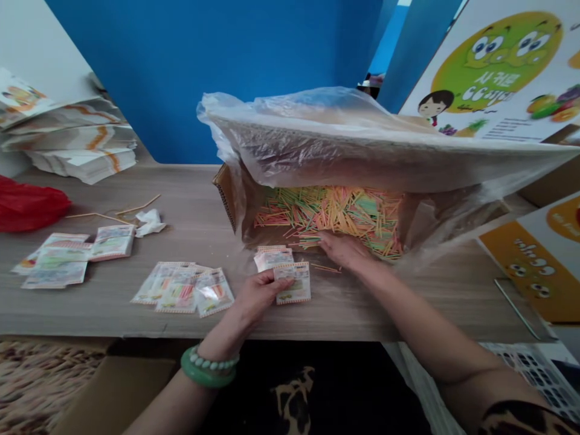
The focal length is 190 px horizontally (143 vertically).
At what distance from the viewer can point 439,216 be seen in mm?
323

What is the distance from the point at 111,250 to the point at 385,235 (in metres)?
0.61

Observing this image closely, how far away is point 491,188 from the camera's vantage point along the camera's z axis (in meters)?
0.25

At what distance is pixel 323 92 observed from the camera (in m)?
0.27

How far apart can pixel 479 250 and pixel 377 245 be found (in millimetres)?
294

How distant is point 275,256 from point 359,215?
0.794ft

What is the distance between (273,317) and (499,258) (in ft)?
1.85

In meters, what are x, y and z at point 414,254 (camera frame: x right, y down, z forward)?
(0.234, 0.092, 0.344)

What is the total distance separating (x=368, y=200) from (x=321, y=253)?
8.63 inches

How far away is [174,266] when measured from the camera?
38.4 cm

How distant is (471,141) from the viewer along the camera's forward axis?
0.574 feet

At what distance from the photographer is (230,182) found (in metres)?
0.27

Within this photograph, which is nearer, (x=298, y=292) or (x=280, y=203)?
(x=298, y=292)

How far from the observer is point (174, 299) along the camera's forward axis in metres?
0.34

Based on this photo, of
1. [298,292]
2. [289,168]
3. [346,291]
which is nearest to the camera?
[289,168]

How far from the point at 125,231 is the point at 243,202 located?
0.33 metres

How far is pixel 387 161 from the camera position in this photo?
0.19 meters

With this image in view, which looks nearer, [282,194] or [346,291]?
[346,291]

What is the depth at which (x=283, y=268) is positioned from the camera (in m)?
0.32

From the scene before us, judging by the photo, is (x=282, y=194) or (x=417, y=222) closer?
(x=417, y=222)

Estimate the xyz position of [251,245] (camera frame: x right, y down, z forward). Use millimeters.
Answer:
(-87, 85, 428)

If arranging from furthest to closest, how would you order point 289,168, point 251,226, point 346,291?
point 251,226 > point 346,291 > point 289,168

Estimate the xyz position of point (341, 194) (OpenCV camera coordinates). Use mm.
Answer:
(130, -78, 479)
